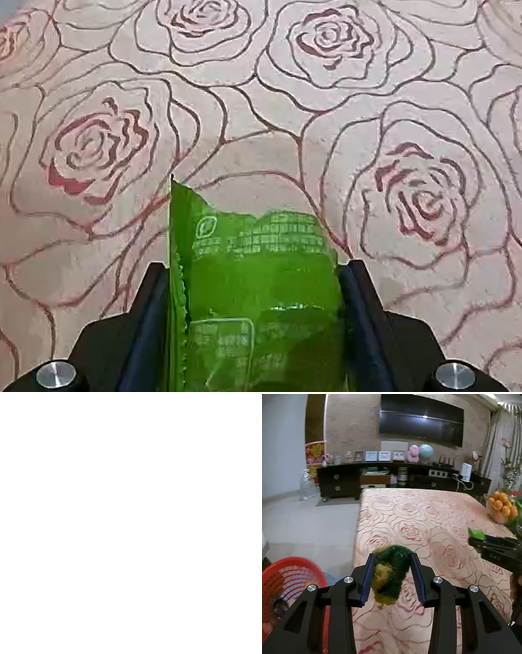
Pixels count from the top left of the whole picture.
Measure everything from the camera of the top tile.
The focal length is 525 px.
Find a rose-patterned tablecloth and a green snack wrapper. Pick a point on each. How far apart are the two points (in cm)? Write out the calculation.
Rose-patterned tablecloth: at (431, 120), depth ~ 27.4 cm
Green snack wrapper: at (254, 325), depth ~ 10.0 cm
Offset across the image ~ 10.9 cm
Depth offset = 27.4 - 10.0 = 17.4 cm
Distance = sqrt(offset across the image**2 + depth offset**2) = sqrt(10.9**2 + 17.4**2) = 20.5 cm
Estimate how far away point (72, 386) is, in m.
0.074
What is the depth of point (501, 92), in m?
0.289
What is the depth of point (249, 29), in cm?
35.2
